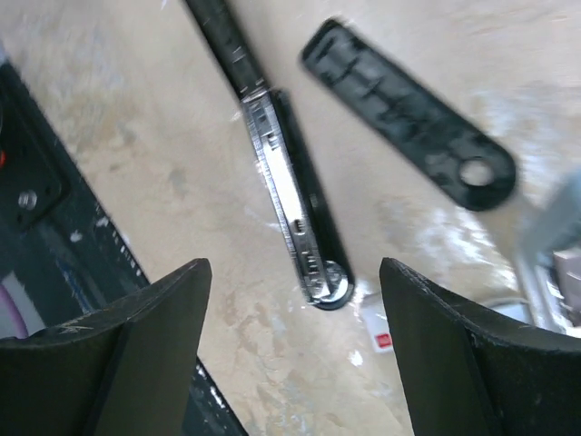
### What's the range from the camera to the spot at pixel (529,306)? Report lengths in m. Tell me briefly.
0.214m from the camera.

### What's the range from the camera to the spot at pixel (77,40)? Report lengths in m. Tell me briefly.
0.290m from the camera.

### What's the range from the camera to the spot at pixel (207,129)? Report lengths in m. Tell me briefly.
0.263m from the camera.

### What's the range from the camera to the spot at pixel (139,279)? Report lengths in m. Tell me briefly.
0.286m from the camera.

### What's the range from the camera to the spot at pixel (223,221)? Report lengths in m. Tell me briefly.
0.265m from the camera.

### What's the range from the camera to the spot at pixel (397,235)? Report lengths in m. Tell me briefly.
0.231m from the camera.

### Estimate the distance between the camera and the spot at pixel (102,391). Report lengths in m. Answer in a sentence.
The camera is 0.068m from the spot at pixel (102,391).

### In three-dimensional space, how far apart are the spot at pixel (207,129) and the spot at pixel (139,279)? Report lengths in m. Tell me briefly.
Estimated: 0.132m.

